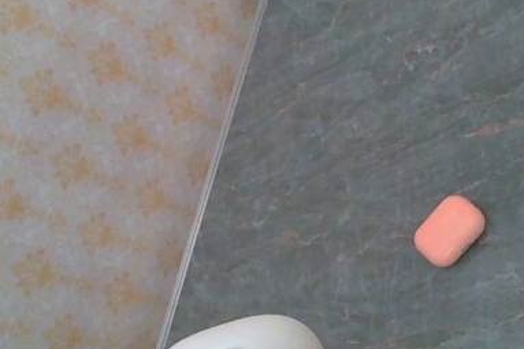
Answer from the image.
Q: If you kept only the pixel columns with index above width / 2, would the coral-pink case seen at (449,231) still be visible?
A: yes
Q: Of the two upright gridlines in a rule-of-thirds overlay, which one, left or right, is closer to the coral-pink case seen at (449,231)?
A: right
